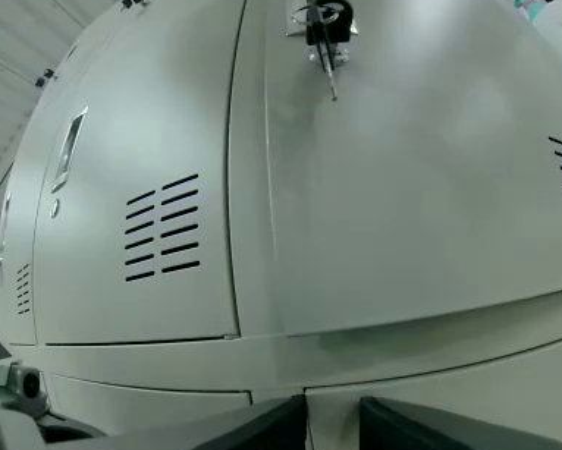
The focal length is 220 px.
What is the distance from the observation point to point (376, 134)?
0.109m

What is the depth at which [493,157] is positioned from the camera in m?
0.095

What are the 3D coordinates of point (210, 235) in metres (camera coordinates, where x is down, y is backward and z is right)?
(0.006, -0.145, -0.045)

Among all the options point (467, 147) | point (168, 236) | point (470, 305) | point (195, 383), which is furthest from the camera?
point (168, 236)

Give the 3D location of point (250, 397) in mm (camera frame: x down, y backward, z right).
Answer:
(102, -109, -24)

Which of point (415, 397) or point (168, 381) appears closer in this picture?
point (415, 397)

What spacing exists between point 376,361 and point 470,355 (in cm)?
5.7

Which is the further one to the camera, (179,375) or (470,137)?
(179,375)

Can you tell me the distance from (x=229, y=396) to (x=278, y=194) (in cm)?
12.4

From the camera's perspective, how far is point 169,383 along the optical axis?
0.422 ft

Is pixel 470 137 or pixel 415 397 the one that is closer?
pixel 415 397

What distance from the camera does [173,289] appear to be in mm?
143

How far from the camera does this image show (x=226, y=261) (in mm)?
136

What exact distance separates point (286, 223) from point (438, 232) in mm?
73

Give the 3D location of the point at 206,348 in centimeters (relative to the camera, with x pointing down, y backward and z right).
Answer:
(7.4, -12.6, -5.1)

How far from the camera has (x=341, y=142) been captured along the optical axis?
0.111 meters

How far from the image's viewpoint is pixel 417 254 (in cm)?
9.0

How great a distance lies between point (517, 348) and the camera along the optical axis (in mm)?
69

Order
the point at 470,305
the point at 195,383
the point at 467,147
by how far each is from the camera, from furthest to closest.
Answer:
1. the point at 195,383
2. the point at 467,147
3. the point at 470,305

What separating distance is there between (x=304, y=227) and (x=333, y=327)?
0.047 m

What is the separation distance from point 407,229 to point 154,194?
0.174 meters

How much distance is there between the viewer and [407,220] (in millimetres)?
95

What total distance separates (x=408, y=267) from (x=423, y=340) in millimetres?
45
